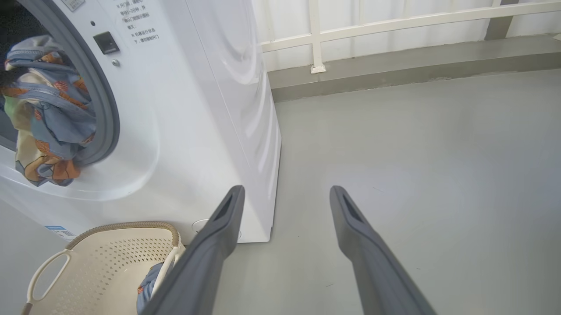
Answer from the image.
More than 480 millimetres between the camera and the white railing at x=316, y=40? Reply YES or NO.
YES
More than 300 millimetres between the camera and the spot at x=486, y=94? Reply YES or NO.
YES
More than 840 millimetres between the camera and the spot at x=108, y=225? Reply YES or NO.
NO
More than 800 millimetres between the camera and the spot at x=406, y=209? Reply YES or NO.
NO
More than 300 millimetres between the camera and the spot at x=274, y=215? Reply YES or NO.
YES
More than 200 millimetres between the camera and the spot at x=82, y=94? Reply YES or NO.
YES
